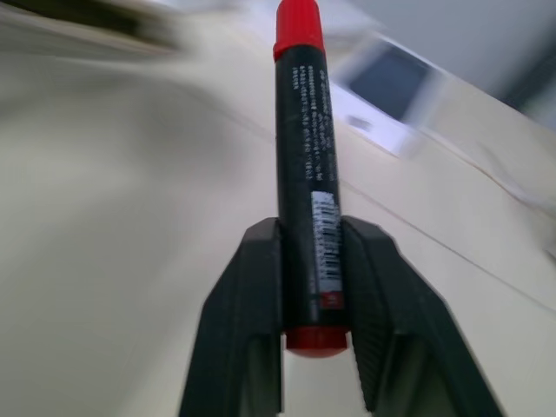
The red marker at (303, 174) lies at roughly 9.1 cm from the camera.
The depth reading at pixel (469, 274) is 23.7 cm.
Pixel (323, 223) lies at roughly 8.5 cm from the camera.
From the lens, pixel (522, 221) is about 31.0 cm away.
